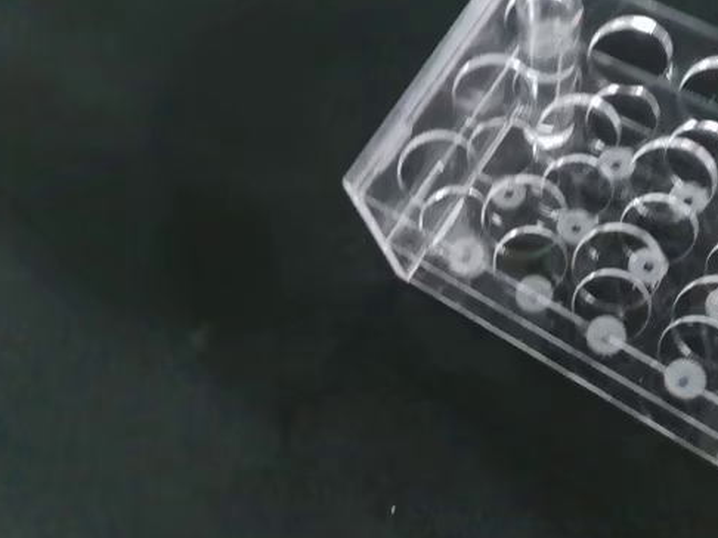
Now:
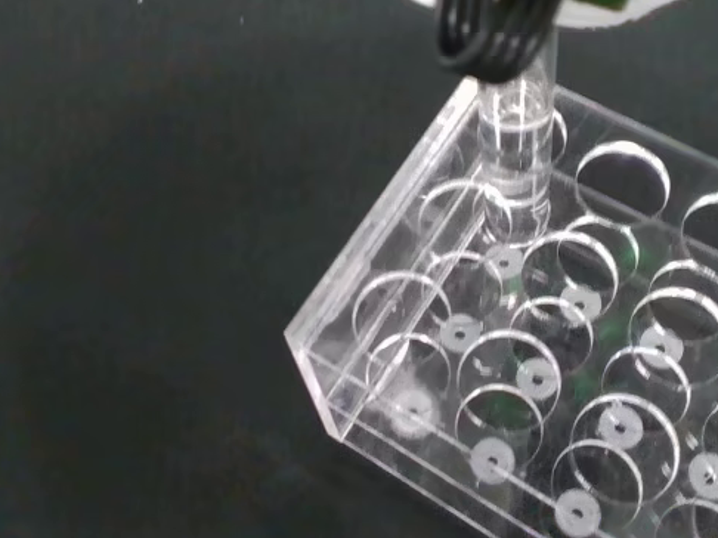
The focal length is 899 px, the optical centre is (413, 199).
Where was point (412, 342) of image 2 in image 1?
[468, 198]
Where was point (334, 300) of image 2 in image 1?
[382, 155]
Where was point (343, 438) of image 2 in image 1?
[410, 277]
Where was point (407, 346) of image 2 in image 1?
[462, 202]
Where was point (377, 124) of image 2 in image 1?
[444, 10]
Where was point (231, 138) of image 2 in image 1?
[317, 26]
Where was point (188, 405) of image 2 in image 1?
[283, 249]
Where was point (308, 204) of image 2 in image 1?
[382, 82]
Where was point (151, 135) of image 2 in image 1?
[250, 25]
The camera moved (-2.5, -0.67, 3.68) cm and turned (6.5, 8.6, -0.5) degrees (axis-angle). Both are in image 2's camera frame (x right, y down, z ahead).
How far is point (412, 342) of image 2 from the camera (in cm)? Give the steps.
In image 1: (468, 198)
Lens distortion: small
With the camera's turn undone = (468, 198) rotated by (-6.5, -8.6, 0.5) degrees = (332, 301)
Disparity in x = 332 - 412 = -80 px
Pixels from centre = 332 - 413 = -81 px
Depth = (focal length * move right - pixels from centre * move ahead) / disparity = (899 * (-2.5) - (-81) * 3.68) / (-80) = (-2247.5 - (-298.08)) / (-80) = -1949.42 / (-80) = 24.4 cm
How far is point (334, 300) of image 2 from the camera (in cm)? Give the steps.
In image 1: (382, 155)
Lens distortion: small
With the camera's turn undone = (382, 155) rotated by (-6.5, -8.6, 0.5) degrees = (245, 257)
Disparity in x = 245 - 334 = -89 px
Pixels from centre = 245 - 413 = -168 px
Depth = (focal length * move right - pixels from centre * move ahead) / disparity = (899 * (-2.5) - (-168) * 3.68) / (-89) = (-2247.5 - (-618.24)) / (-89) = -1629.26 / (-89) = 18.3 cm
